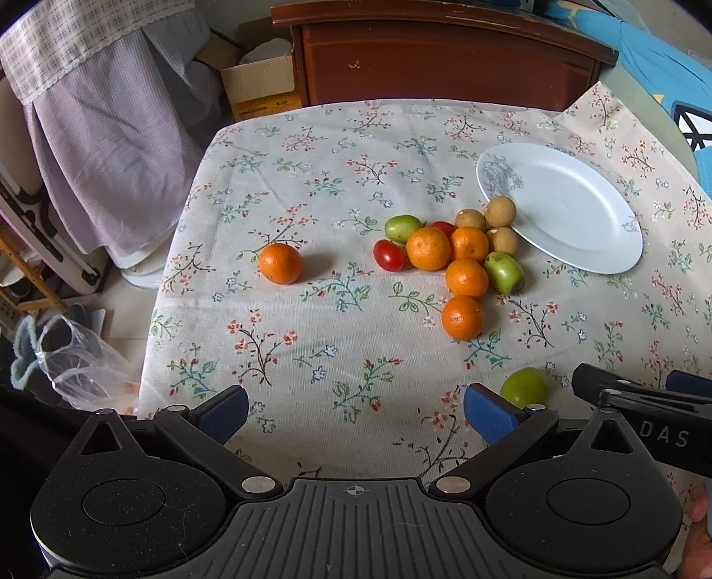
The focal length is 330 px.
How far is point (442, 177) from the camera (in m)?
0.33
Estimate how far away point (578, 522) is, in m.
0.04
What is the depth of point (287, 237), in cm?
28.5
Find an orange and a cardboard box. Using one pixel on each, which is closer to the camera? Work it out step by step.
Orange: at (280, 264), depth ≈ 23.7 cm
Cardboard box: at (263, 87), depth ≈ 46.2 cm
Compare the depths: 23.7 < 46.2
Closer to the camera: orange
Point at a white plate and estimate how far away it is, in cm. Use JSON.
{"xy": [572, 214], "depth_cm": 29.2}
